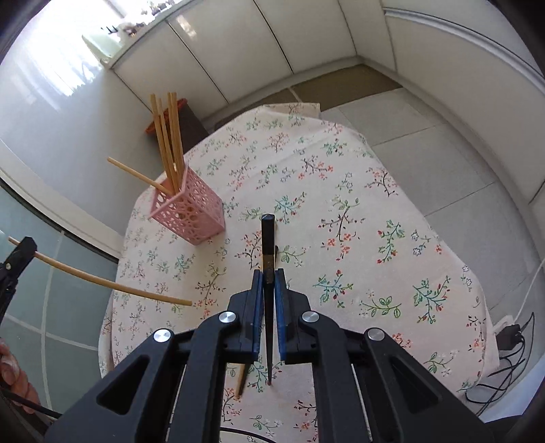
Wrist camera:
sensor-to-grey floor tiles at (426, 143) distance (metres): 0.509
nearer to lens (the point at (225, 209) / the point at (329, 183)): point at (329, 183)
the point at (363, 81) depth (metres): 0.786
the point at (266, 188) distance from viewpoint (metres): 0.331
